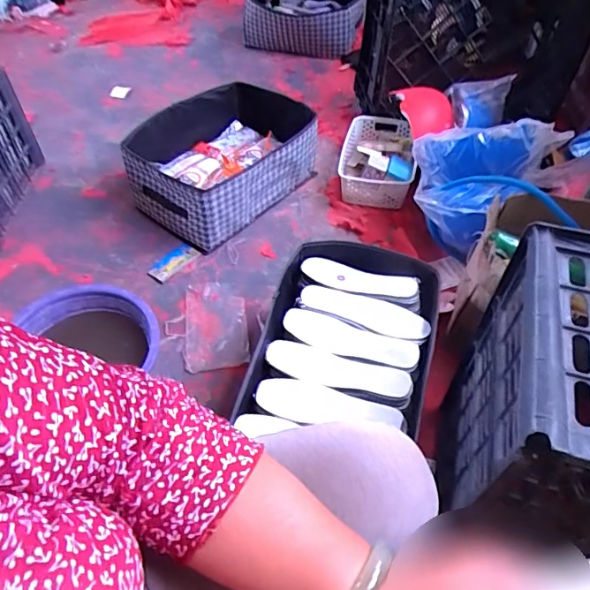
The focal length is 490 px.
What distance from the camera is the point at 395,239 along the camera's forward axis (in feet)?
3.966

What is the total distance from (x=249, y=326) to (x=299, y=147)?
0.474 m

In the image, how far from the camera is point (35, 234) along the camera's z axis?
4.258 ft

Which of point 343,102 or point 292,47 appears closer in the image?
point 343,102

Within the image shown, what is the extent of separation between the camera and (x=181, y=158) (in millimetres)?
1364

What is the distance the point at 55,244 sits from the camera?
50.03 inches

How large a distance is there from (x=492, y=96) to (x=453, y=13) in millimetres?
248

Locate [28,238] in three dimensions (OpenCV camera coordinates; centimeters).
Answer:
(-69.6, -14.7, 128.2)

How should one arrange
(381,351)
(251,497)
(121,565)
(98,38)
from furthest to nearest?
(98,38) > (381,351) > (251,497) > (121,565)

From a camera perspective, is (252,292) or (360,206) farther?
(360,206)

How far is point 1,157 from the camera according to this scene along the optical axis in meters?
1.314

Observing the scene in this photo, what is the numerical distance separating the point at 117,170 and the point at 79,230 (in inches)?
9.11

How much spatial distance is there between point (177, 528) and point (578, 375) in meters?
0.366

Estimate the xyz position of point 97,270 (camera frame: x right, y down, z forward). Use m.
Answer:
(-0.483, -0.059, 1.200)

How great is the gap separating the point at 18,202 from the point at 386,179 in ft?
3.287

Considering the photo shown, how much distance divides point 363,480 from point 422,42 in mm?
1300

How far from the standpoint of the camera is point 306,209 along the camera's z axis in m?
1.332

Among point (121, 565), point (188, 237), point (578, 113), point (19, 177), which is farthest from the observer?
point (578, 113)

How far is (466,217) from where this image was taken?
1.037 m

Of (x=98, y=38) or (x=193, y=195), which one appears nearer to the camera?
(x=193, y=195)

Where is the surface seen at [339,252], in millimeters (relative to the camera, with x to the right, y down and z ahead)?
(87, -84, 960)

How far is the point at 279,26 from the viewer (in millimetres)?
1808

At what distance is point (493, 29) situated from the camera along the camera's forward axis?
139.1 centimetres
